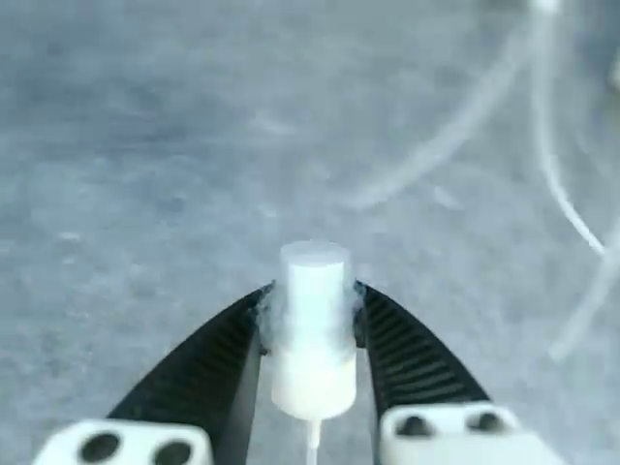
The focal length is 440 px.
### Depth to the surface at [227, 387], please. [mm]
90

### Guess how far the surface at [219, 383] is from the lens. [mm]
91

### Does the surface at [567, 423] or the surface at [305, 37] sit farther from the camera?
surface at [567, 423]

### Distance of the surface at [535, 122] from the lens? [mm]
145

